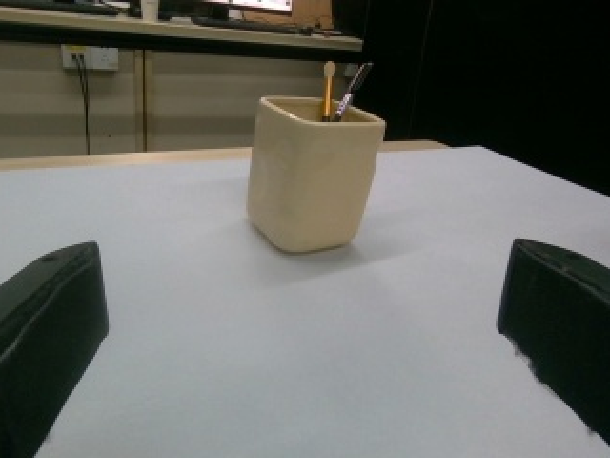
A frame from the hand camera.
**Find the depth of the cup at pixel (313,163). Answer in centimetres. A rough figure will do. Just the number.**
29

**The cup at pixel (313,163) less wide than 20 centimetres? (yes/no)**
yes

